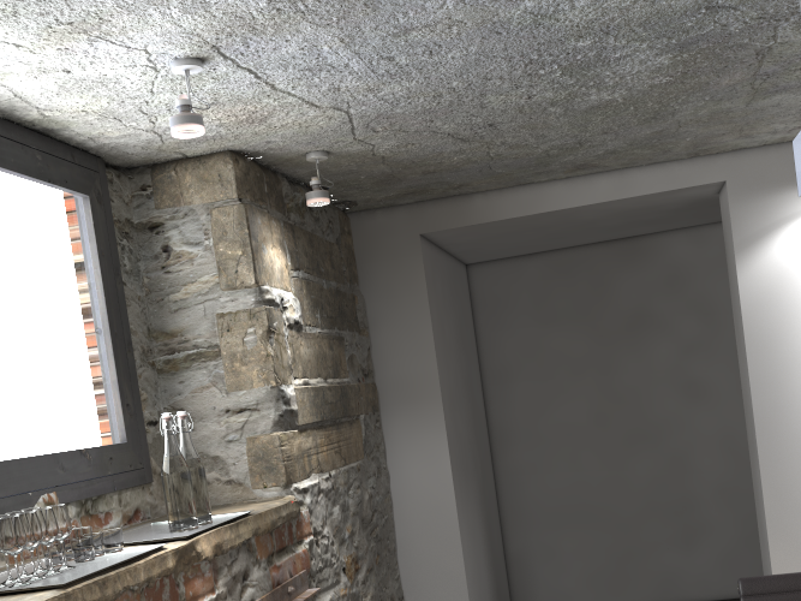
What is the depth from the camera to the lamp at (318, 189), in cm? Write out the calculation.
Opposite edges: (316, 150), (319, 207)
Actual span across the view: about 18.4 cm
Span in pixels = sqrt((319 - 316)^2 + (207 - 150)^2) = 57 px
Focal length: about 1060 px
Depth = focal length * actual span / span in pixels = 1060 * 18.4 / 57 = 342.2 cm
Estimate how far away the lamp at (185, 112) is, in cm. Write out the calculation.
Opposite edges: (185, 56), (187, 139)
Actual span across the view: about 18.8 cm
Span in pixels = sqrt((187 - 185)^2 + (139 - 56)^2) = 83 px
Depth = focal length * actual span / span in pixels = 1060 * 18.8 / 83 = 240.1 cm
